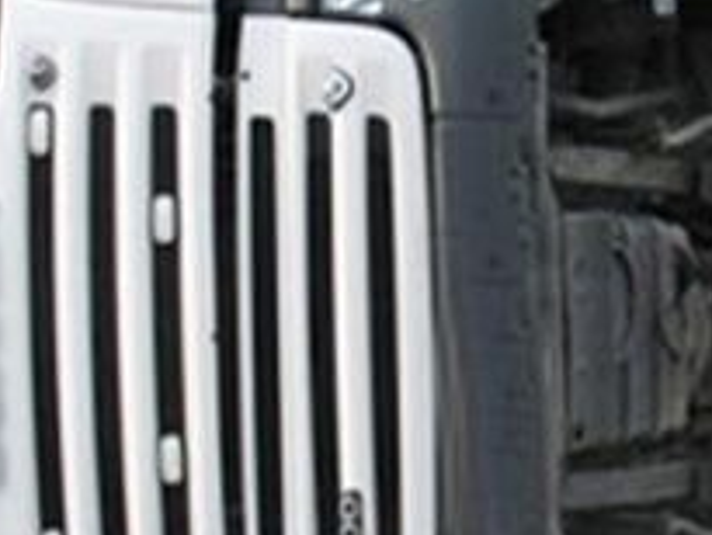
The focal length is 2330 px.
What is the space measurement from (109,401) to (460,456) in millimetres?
729

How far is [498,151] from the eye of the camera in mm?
4351

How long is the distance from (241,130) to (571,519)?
1.06 m

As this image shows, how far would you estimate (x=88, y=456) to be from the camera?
4593 millimetres

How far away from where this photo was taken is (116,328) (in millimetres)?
4600

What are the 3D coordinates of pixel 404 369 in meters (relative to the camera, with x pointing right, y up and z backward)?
(0.09, -0.19, -4.38)

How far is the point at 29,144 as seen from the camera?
4.67m

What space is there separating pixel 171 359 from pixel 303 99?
569 mm

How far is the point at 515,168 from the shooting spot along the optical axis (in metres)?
4.36

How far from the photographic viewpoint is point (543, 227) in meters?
4.43

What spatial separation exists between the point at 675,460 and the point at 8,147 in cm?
165

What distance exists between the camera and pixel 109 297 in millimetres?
4611

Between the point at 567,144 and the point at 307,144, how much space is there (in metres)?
0.67

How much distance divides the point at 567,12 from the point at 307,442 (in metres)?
1.14

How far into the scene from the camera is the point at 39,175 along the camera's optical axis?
4670 mm

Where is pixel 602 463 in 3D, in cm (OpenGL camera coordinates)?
(52, -42, -492)

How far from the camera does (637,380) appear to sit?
4.93 meters

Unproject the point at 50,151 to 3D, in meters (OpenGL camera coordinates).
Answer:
(-0.59, 0.23, -4.65)
